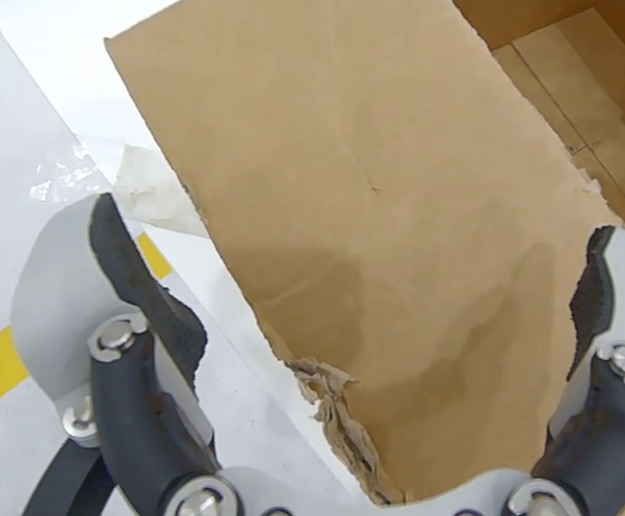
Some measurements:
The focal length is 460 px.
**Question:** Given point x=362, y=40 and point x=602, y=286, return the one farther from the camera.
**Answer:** Point x=362, y=40 is further away.

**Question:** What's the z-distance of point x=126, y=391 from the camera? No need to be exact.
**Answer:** Approximately 78 millimeters.

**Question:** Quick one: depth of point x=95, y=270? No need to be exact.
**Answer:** Close to 95 millimeters.

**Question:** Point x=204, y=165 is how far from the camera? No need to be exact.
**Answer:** About 156 millimeters from the camera.

